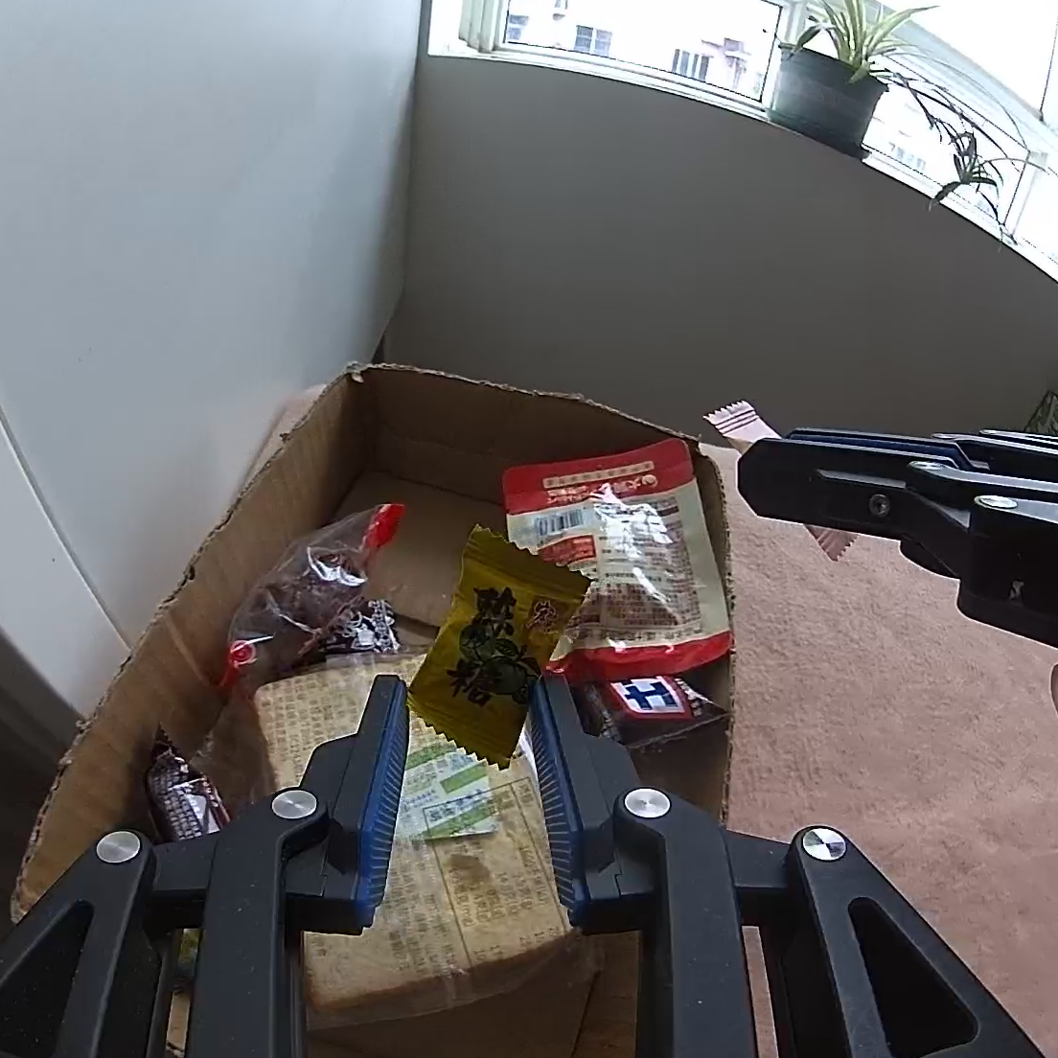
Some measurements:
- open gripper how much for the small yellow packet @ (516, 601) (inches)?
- 0.8 inches
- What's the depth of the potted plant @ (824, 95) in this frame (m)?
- 0.442 meters
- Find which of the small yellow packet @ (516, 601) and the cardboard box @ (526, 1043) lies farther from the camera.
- The cardboard box
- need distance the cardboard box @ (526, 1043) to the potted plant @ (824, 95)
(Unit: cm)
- 83.6 centimeters
